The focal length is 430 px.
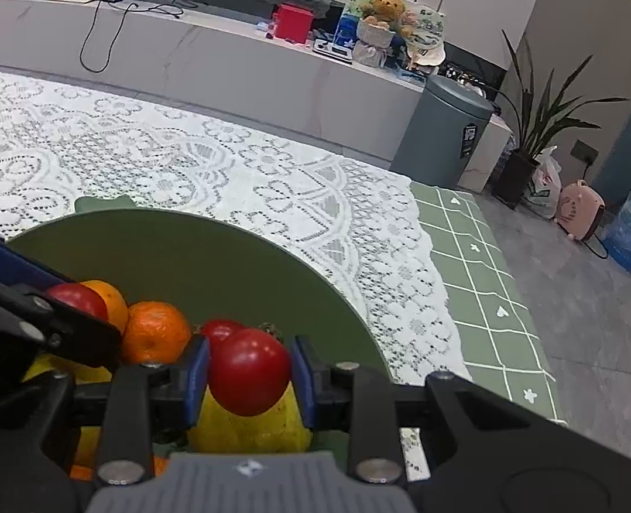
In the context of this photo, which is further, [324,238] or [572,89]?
[572,89]

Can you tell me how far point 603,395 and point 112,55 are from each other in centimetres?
200.1

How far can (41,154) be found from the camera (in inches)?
14.08

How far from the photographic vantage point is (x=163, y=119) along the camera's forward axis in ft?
1.58

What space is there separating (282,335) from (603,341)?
1476 millimetres

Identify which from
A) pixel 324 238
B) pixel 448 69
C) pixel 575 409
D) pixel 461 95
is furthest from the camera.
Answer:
pixel 448 69

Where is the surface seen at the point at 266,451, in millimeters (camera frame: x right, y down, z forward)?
(-19, 84, 175)

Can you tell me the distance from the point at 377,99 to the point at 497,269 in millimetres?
1189

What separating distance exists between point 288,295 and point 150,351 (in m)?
0.08

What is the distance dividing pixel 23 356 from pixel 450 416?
95mm

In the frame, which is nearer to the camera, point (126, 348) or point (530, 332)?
point (126, 348)

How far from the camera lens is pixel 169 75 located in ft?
4.72

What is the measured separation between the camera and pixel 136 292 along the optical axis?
23.1cm

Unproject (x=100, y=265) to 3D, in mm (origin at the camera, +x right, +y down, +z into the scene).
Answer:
(-114, 5, 215)

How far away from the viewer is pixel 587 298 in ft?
4.73

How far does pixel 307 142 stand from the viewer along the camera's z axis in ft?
5.13

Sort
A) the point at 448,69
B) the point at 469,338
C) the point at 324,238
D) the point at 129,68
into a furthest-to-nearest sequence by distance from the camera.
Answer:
1. the point at 448,69
2. the point at 129,68
3. the point at 324,238
4. the point at 469,338

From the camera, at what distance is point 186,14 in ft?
4.68

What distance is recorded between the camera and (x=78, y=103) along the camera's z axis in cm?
45.4

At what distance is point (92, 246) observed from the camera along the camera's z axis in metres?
0.21

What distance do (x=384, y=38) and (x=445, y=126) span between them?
17.80 inches

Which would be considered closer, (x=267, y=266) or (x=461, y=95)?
(x=267, y=266)

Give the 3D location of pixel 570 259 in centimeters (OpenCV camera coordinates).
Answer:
(108.2, 2.2, 162.8)
